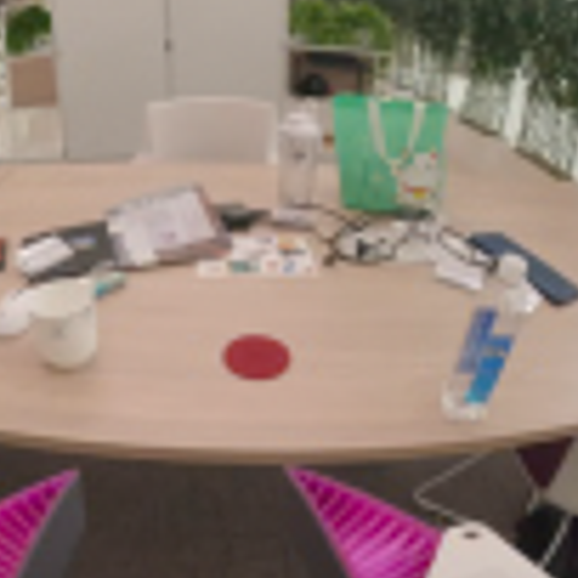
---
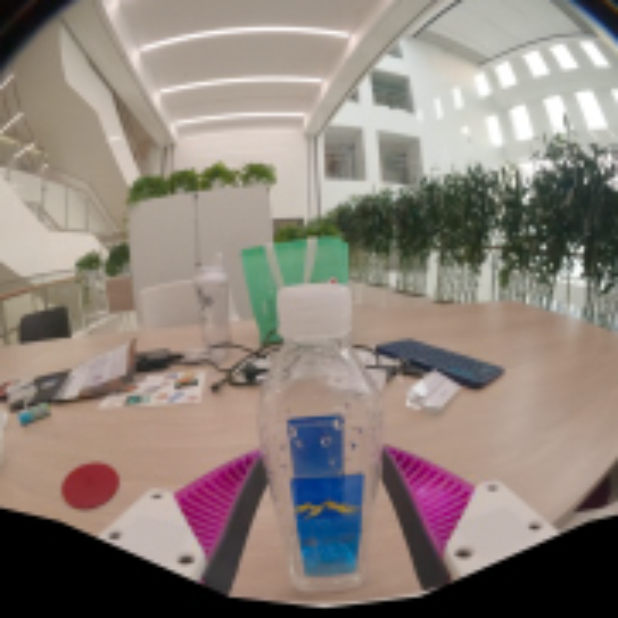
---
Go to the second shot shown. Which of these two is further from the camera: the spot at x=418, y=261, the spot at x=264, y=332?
the spot at x=418, y=261

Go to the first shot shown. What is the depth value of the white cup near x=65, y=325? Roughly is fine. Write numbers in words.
fifty-six centimetres

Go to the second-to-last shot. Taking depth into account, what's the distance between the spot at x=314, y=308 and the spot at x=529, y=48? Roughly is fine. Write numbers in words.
three hundred fifty centimetres

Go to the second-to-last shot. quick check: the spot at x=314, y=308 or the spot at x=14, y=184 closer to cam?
the spot at x=314, y=308

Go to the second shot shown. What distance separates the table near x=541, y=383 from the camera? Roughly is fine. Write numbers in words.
forty-three centimetres

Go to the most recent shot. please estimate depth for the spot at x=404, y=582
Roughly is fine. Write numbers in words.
fourteen centimetres

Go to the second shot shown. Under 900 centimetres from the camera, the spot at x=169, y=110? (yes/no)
yes

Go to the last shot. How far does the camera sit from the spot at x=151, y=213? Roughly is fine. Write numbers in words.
two hundred seventy-six centimetres

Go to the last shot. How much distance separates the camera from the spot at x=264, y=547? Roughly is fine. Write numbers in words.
nineteen centimetres

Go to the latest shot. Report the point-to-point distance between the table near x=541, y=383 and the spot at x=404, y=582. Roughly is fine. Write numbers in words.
forty-eight centimetres

